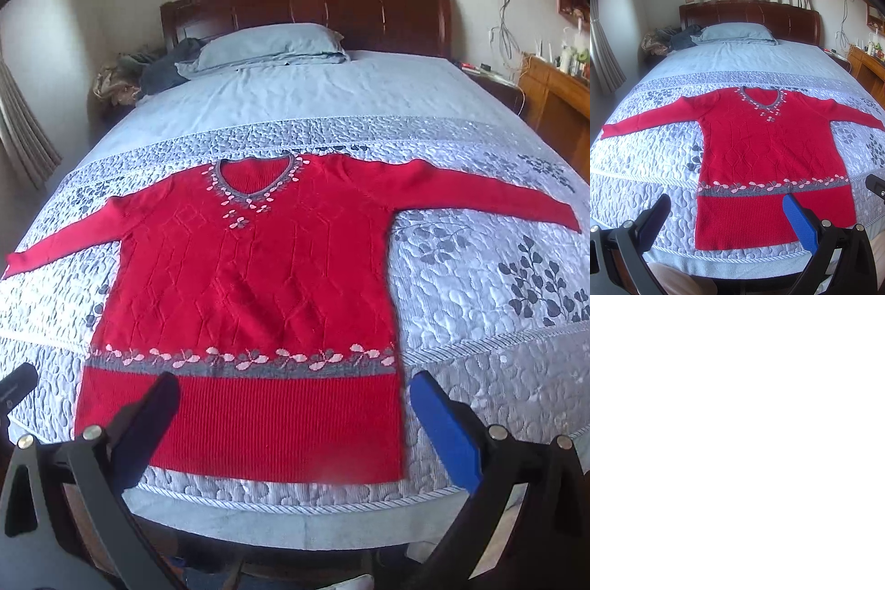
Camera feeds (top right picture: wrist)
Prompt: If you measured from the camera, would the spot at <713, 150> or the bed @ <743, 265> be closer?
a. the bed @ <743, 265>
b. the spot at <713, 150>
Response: a.

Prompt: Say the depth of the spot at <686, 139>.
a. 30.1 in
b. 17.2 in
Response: b.

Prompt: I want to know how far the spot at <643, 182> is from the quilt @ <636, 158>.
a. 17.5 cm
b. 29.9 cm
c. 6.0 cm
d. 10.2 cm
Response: d.

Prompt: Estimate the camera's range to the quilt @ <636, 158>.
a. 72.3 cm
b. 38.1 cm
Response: b.

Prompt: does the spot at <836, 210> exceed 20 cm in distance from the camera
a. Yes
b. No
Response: a.

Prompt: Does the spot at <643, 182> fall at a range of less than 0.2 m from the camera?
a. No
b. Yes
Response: a.

